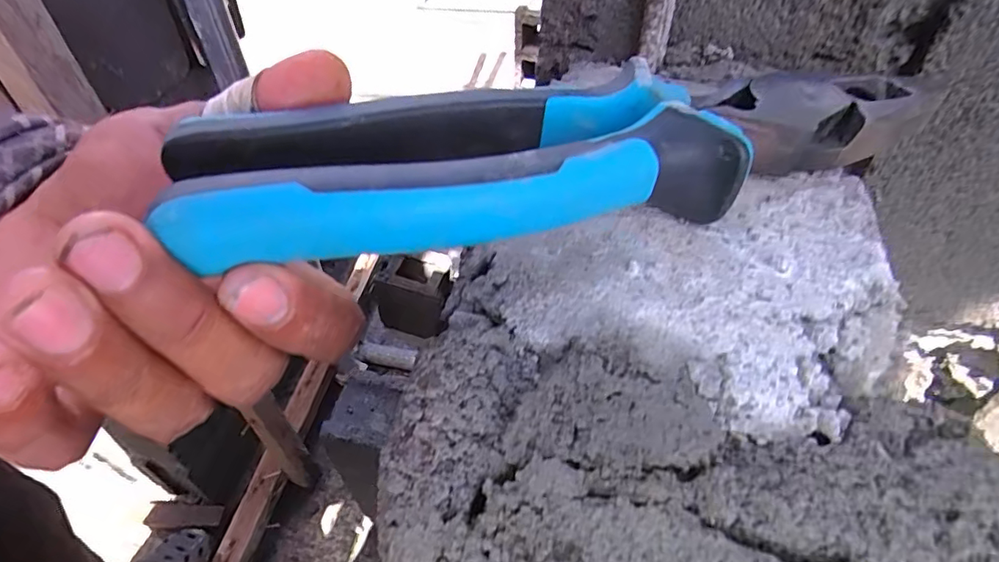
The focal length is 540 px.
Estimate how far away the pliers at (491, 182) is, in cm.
14.7
